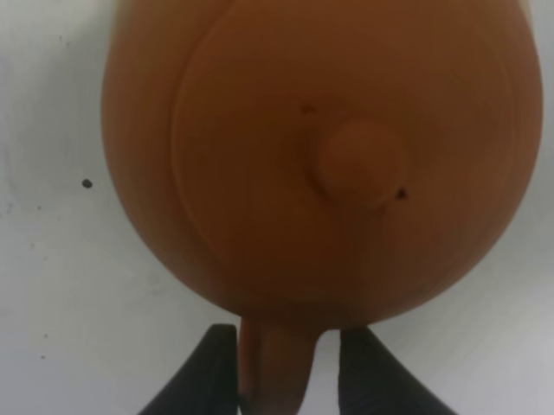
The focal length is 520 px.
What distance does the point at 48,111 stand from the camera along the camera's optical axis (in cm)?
13.1

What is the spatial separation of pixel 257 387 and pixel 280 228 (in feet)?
0.129

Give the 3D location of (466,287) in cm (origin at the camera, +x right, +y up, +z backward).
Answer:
(5.7, -2.5, -16.1)

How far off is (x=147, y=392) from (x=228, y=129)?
118 mm

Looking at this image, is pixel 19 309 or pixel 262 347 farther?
pixel 19 309

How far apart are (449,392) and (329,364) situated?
0.044 m

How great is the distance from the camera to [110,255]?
0.150 metres

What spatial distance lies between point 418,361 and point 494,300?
32 millimetres

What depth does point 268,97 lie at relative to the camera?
0.088 metres

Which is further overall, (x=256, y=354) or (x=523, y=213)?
(x=523, y=213)

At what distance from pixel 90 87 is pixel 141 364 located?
88 mm

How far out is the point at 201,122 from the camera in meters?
0.090

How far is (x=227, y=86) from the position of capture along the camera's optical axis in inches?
3.48

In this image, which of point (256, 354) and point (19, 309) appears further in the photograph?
point (19, 309)

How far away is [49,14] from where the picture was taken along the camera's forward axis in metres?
0.121

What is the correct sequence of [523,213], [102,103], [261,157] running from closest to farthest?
[261,157] → [102,103] → [523,213]

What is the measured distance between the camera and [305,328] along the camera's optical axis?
105 millimetres

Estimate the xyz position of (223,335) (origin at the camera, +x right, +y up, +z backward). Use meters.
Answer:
(-0.010, -0.025, -0.103)

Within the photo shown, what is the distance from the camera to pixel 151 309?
0.522ft

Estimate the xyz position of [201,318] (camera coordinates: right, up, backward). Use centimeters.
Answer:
(-2.3, -3.4, -16.1)

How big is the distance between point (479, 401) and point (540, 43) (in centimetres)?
12.0

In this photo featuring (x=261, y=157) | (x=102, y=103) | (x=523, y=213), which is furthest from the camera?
(x=523, y=213)

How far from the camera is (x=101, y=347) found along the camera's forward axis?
0.540 feet
